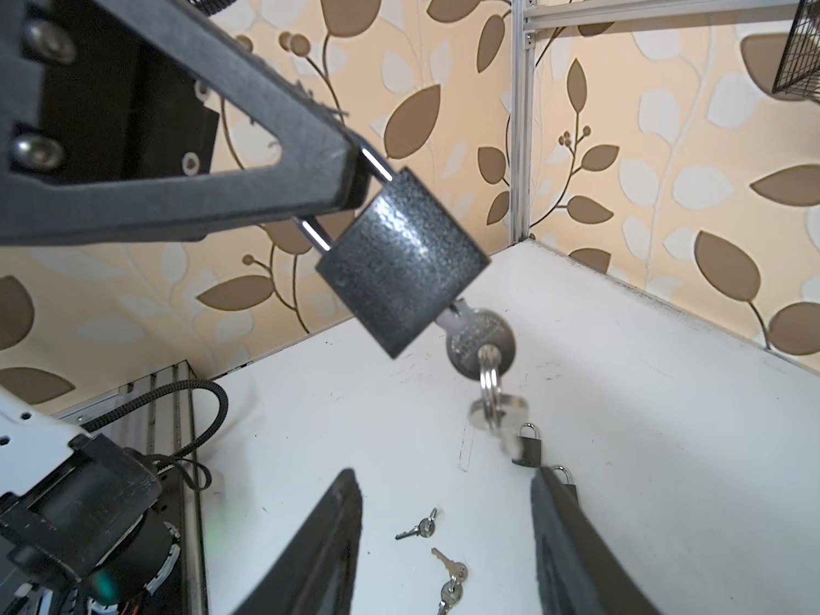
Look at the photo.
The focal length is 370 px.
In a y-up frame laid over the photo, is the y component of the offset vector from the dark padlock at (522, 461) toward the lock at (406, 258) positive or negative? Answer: Positive
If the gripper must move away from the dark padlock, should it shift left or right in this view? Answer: Left
